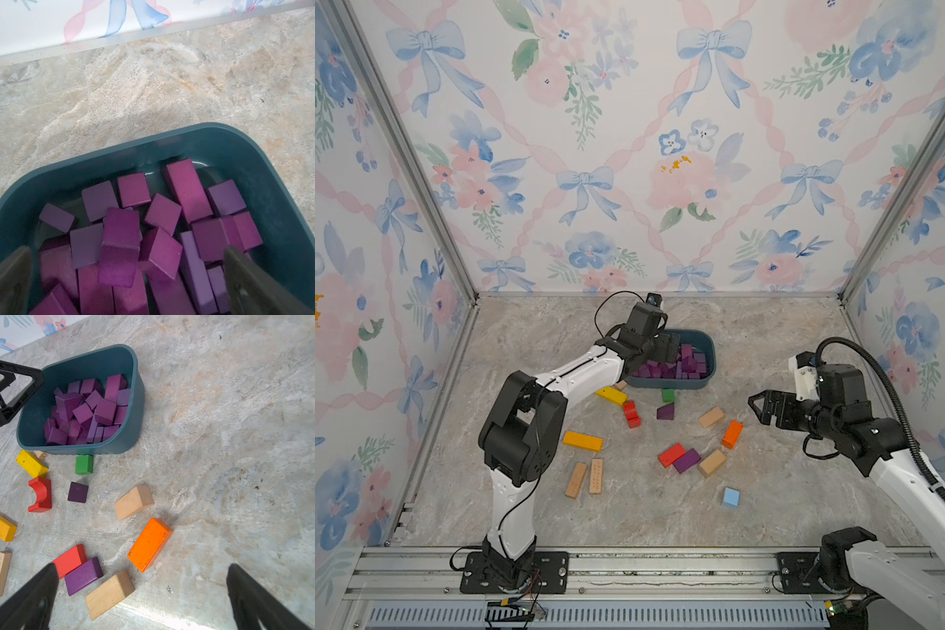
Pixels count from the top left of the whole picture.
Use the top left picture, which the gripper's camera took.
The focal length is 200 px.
Input: do i go right to grab the purple bricks near (183, 187)? (yes/no)
Output: Yes.
Input: how far forward along the tool axis is the purple bricks near (183, 187) relative to the finger tips
Output: 9.9 cm.
Input: Along the approach vector, what's the offset from the TCP to the storage bin near (279, 181)?
Output: 7.9 cm.
Input: How far to the side of the end effector does the storage bin near (279, 181) lie?
Output: Right 13.3 cm.
